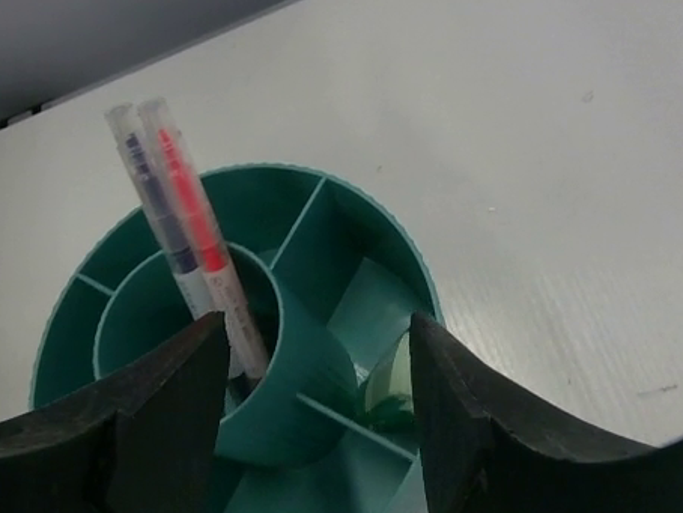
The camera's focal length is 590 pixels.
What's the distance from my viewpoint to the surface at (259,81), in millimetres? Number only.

370

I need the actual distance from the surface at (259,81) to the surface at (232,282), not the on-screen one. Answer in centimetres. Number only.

22.1

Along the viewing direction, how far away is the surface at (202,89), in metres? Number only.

0.380

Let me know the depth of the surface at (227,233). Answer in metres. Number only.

0.262

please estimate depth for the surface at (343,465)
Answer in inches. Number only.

9.3

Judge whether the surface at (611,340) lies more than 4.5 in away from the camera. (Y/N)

Y

